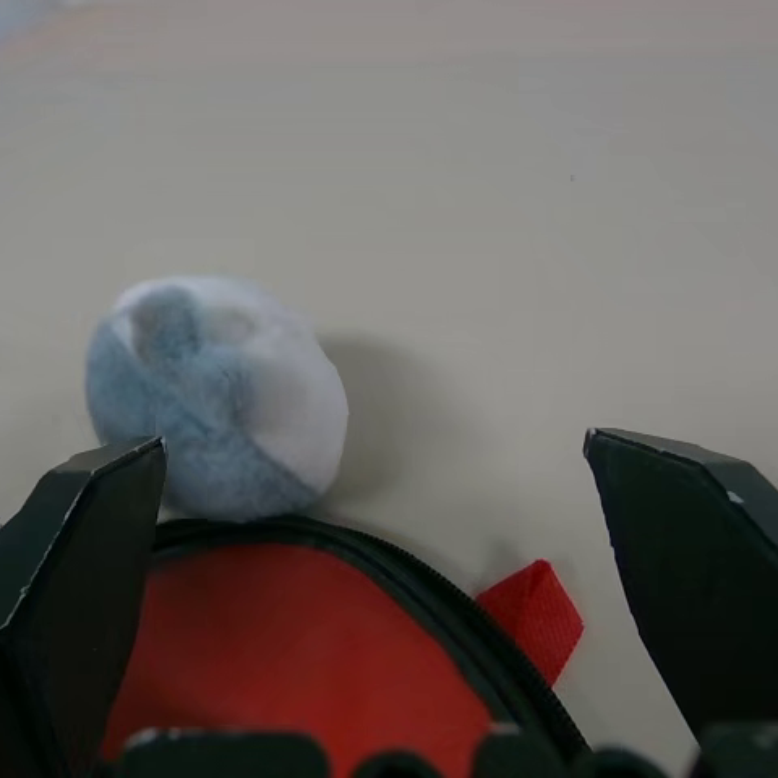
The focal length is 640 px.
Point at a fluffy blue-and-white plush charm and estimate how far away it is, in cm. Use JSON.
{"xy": [201, 363], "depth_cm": 15.4}
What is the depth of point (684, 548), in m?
0.076
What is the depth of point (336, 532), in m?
0.175
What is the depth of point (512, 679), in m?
0.142
